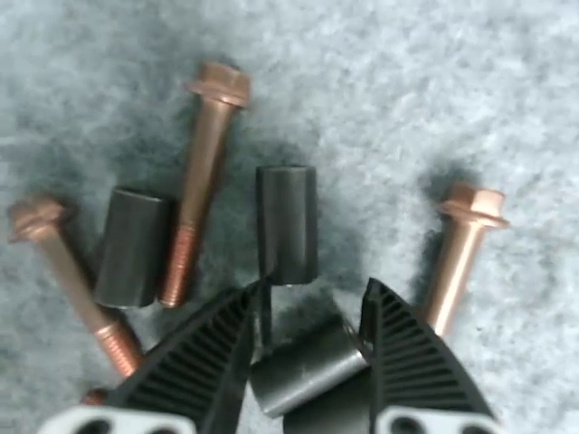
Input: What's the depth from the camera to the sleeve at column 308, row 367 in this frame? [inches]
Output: 4.6 in
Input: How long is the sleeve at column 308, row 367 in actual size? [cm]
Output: 3.2 cm
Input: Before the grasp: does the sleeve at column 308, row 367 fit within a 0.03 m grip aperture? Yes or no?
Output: Yes
